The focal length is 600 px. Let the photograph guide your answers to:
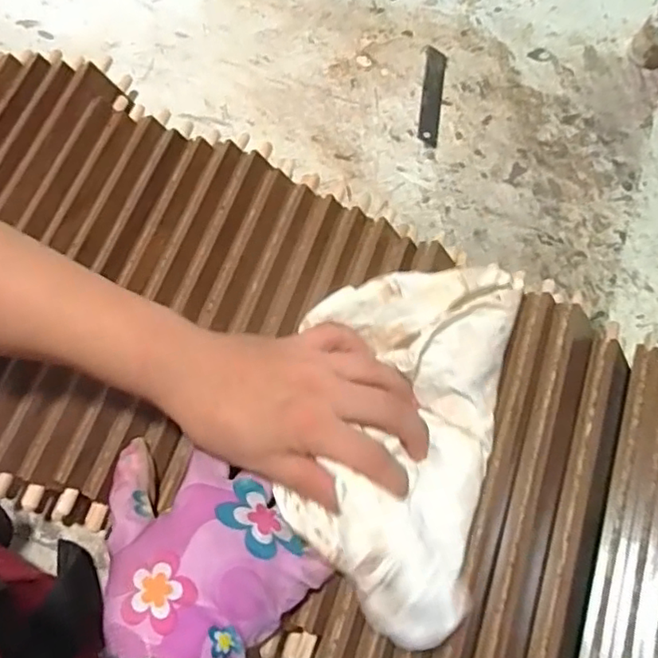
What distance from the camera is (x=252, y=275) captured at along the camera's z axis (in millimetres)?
404

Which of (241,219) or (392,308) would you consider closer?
(392,308)

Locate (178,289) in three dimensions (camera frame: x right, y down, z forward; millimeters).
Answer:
(-101, -26, 394)

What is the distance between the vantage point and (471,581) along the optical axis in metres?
0.36

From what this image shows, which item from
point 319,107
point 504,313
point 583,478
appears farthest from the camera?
point 319,107

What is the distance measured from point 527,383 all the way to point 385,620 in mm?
179

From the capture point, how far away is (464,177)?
0.49 metres

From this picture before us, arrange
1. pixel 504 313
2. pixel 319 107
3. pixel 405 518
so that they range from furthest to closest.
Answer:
1. pixel 319 107
2. pixel 504 313
3. pixel 405 518

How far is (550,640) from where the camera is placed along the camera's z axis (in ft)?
1.21

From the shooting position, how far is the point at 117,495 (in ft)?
1.08

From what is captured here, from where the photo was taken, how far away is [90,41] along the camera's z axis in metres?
0.51

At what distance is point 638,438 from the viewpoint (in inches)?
16.22

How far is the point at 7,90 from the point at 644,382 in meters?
0.51

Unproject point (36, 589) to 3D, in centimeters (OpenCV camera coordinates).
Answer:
(-16.4, 14.6, 32.6)

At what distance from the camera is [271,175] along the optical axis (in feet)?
1.41

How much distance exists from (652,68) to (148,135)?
442mm

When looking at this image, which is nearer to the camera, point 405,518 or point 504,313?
point 405,518

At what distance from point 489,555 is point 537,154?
0.32 meters

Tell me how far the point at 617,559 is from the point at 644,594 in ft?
0.08

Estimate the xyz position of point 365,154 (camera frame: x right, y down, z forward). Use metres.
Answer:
(0.029, -0.144, 0.493)

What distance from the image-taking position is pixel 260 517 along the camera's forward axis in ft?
1.09

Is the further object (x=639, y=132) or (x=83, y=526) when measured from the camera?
(x=639, y=132)
